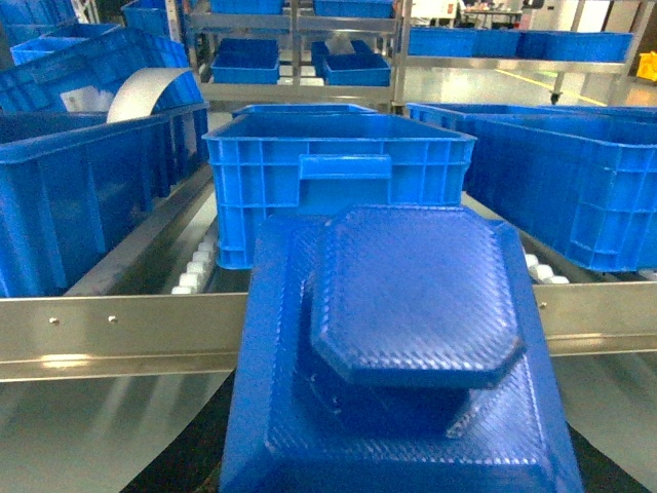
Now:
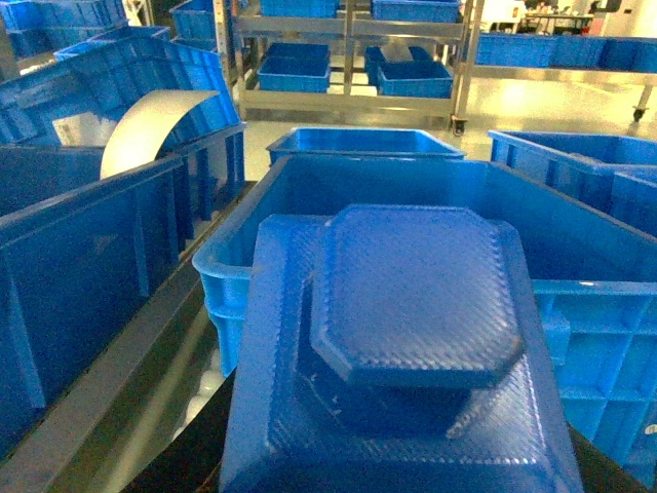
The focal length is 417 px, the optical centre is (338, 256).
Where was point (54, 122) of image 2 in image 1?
[63, 95]
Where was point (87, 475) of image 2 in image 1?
[140, 279]
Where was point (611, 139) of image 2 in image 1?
[501, 106]
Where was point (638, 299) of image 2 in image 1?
[425, 146]
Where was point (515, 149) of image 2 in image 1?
[424, 113]
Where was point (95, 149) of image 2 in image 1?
[99, 113]
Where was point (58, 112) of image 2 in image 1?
[65, 86]
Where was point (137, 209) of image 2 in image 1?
[142, 146]
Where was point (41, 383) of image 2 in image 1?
[103, 236]
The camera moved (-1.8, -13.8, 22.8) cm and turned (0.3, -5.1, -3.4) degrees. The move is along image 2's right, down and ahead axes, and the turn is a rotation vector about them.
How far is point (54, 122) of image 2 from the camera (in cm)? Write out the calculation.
In image 1: (63, 95)
Lens distortion: small
Without the rotation = (63, 95) rotated by (-0.3, 5.1, 3.4) degrees = (123, 92)
Shift in x = 123 - 54 = 69 px
Pixels from centre = 123 - 338 = -215 px
Depth = (focal length * move right - pixels from centre * move ahead) / shift = (417 * (-1.8) - (-215) * 22.8) / 69 = (-750.6 - (-4902)) / 69 = 4151.4 / 69 = 60.2 cm
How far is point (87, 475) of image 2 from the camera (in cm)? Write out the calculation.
In image 1: (140, 279)
Lens distortion: small
Without the rotation = (140, 279) rotated by (-0.3, 5.1, 3.4) degrees = (183, 270)
Shift in y = 270 - 475 = -205 px
Pixels from centre = 270 - 256 = 14 px
Depth = (focal length * move down - pixels from centre * move ahead) / shift = (417 * (-13.8) - 14 * 22.8) / (-205) = (-5754.6 - 319.2) / (-205) = -6073.8 / (-205) = 29.6 cm
